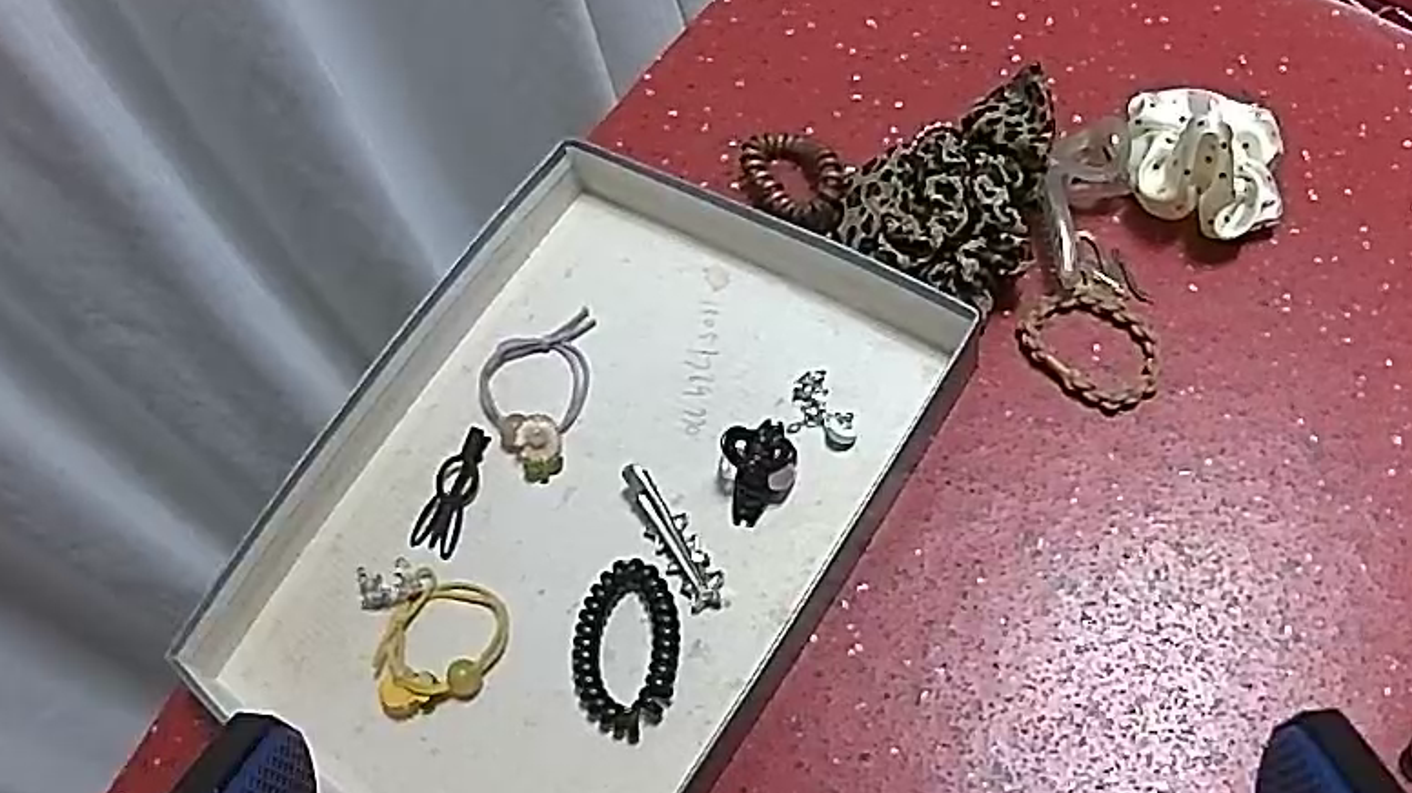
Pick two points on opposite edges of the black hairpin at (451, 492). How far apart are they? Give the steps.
Real span ≈ 5.4 cm
Edge pixels: (430, 547), (477, 427)
Span in pixels = √((477 - 430)² + (547 - 427)²) = 129 px
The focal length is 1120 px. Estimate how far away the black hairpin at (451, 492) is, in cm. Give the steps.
Depth = focal length × real span / span in pixels = 1120 × 5.4 / 129 = 46.9 cm
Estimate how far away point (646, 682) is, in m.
0.393
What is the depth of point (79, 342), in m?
0.552
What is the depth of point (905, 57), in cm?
54.3
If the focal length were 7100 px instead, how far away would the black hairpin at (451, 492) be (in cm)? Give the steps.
Depth = focal length × real span / span in pixels = 7100 × 5.4 / 129 = 297.2 cm
